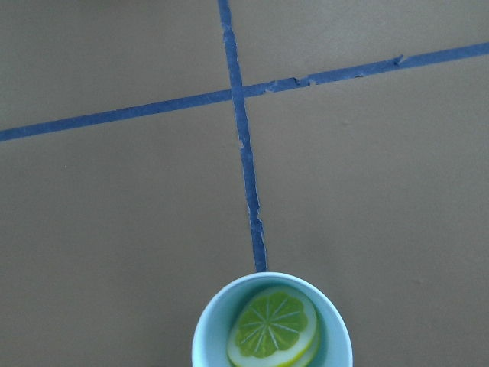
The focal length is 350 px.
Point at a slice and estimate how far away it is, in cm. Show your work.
Location: (273, 330)
Edges: (234, 326), (317, 326)
Apparent size = 317 − 234 = 83 px
Physical size ≈ 5.2 cm
Depth = focal length × physical size / apparent size = 350 × 5.2 / 83 = 21.9 cm
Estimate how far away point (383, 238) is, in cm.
25.5
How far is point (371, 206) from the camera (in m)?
0.261
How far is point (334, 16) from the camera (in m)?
0.295
